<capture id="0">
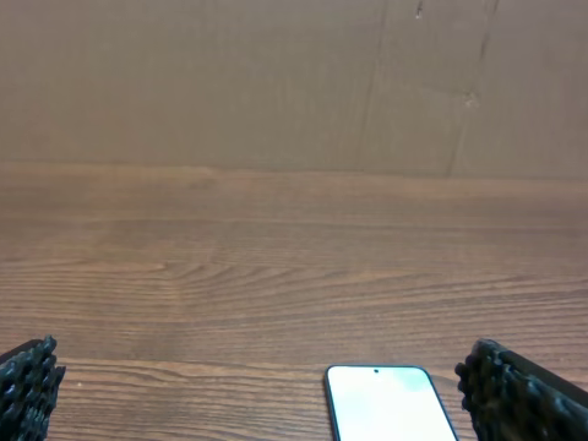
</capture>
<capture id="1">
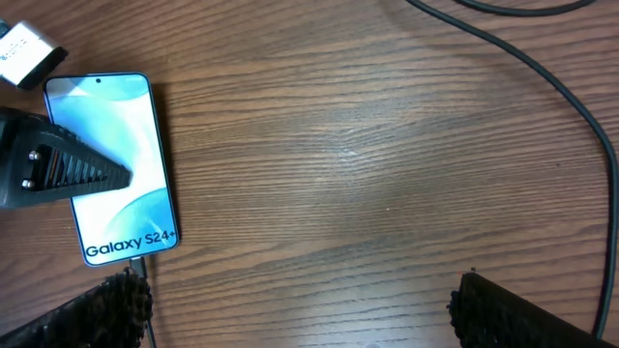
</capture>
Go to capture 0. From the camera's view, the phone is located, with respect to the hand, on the right.
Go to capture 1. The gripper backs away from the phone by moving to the right.
